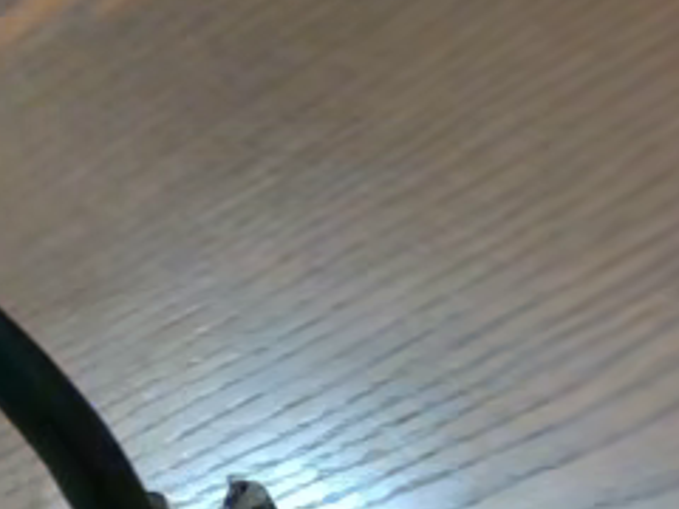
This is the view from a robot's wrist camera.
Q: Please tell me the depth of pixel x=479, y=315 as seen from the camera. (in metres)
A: Its depth is about 0.230 metres.
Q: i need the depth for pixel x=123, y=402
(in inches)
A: The depth is 9.2 inches.
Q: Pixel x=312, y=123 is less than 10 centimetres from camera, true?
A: no
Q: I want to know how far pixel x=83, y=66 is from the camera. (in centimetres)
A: Its depth is about 22.1 centimetres.
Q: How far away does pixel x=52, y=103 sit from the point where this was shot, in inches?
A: Close to 8.8 inches.
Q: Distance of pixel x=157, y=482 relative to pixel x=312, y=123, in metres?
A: 0.101 metres
